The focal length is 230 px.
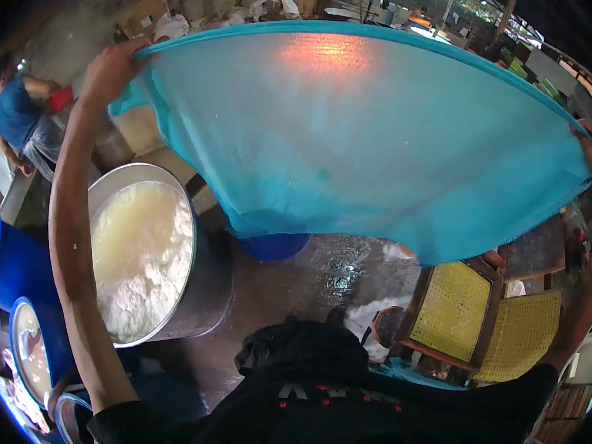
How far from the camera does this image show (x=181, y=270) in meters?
0.786

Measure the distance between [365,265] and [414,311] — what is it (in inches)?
32.36

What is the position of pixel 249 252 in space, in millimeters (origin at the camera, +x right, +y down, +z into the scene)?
(-322, 208, 1520)

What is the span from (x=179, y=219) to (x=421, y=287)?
103.6 cm

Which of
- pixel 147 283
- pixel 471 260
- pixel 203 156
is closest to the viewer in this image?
pixel 203 156

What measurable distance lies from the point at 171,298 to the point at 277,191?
0.590m

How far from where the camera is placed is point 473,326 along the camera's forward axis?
2.415ft

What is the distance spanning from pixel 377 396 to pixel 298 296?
124.3cm

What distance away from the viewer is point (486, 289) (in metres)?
0.816

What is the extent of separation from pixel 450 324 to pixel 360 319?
0.721 meters

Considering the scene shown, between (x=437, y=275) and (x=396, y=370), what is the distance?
46.3 cm

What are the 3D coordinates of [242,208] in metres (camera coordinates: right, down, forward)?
(-0.156, -0.039, 0.644)

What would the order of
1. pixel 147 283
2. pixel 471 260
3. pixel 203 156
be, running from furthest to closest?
pixel 471 260
pixel 147 283
pixel 203 156

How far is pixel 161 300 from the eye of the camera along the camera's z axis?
2.385ft

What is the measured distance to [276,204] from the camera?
63.1 cm

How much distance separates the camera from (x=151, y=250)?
0.809 metres

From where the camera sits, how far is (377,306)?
1444mm

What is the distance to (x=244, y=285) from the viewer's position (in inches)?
56.73

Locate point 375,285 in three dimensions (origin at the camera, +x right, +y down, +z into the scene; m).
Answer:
(0.572, 0.462, 1.520)

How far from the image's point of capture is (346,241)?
166.0 cm

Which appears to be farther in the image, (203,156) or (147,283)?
(147,283)
